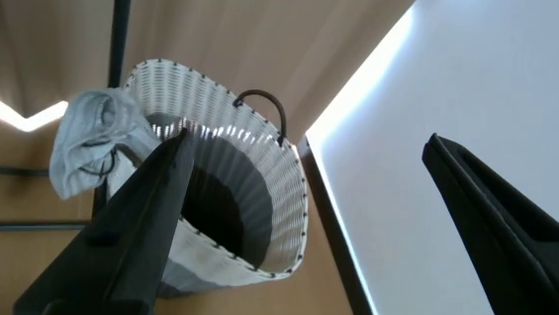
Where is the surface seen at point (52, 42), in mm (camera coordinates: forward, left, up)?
(774, 539, 275)

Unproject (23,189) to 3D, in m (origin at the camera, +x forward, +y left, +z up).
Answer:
(0.821, 0.648, -0.081)

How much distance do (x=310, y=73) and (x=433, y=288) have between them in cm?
76.8

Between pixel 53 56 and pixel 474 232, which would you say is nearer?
pixel 474 232

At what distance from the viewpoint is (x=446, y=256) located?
82.7cm

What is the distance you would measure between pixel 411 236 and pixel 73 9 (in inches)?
40.41

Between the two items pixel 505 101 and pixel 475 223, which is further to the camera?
pixel 505 101

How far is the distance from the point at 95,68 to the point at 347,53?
739mm

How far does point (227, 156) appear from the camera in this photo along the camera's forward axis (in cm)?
88.7

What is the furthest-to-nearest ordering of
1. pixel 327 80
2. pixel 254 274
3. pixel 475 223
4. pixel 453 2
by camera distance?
pixel 327 80 > pixel 453 2 > pixel 254 274 > pixel 475 223

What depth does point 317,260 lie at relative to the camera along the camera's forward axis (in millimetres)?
1146

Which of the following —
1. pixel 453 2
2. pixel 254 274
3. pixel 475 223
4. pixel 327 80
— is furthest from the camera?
pixel 327 80

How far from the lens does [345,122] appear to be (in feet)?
3.703

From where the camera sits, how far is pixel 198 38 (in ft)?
2.984

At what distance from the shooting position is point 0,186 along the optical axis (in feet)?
2.598

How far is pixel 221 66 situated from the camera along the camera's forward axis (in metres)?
1.011

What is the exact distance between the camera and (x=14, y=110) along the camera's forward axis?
0.887m

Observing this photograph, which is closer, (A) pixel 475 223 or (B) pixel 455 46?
(A) pixel 475 223

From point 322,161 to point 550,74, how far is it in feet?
2.436

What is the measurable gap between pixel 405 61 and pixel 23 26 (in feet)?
3.087

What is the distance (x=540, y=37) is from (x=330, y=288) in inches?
36.11

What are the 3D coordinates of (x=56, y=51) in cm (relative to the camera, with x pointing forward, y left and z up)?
(79.3, 54.3, 26.0)

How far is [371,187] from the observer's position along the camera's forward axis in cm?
104.0
